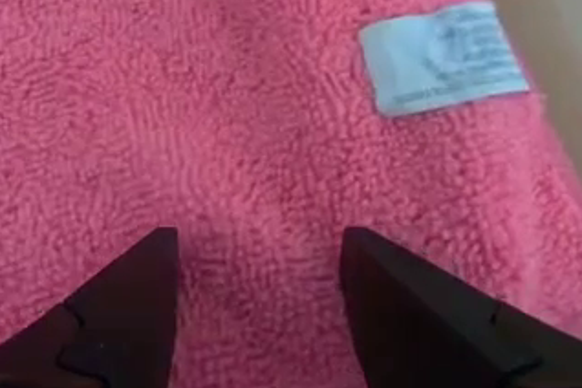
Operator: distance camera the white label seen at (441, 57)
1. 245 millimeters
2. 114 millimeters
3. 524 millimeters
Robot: 2
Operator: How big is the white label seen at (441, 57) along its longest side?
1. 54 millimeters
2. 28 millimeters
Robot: 2
